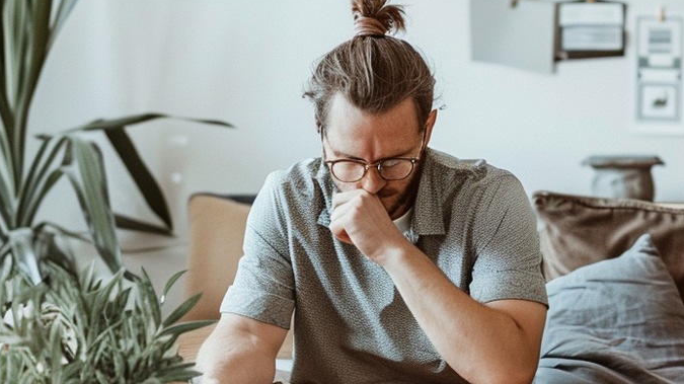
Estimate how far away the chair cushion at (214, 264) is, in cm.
314.8
